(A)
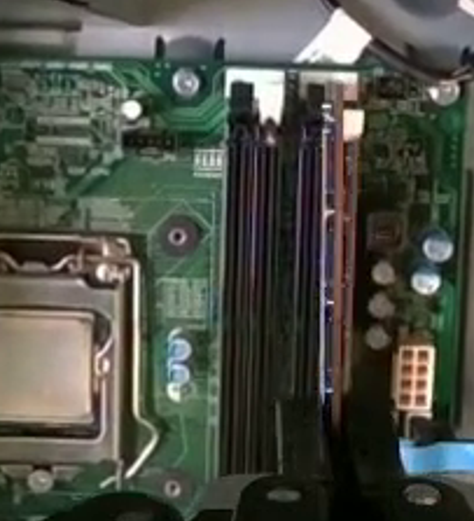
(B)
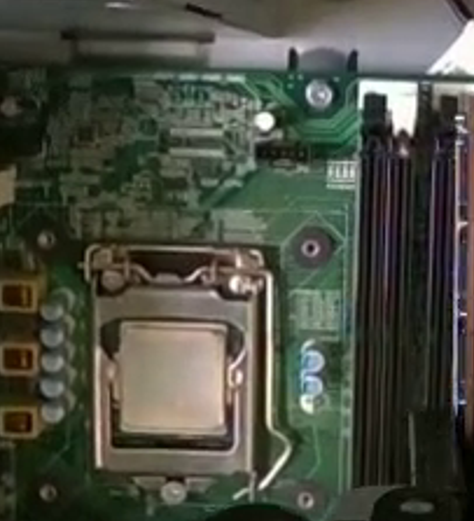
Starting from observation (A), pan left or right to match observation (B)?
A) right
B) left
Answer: B
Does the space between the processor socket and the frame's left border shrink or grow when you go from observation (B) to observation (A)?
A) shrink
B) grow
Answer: A
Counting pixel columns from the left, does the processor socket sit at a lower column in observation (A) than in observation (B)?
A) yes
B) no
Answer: A
